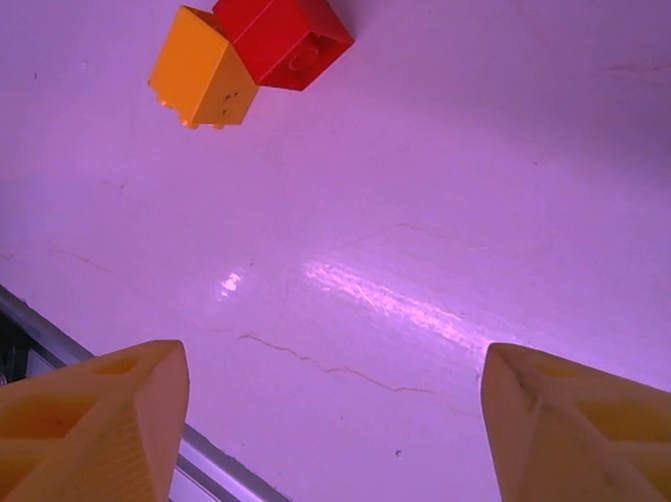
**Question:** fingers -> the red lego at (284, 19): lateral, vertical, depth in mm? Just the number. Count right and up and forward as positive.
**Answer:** (-18, +38, +127)

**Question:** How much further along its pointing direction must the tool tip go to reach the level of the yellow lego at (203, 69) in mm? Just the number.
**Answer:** 139

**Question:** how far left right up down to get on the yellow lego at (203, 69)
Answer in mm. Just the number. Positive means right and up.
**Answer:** (-53, +16)

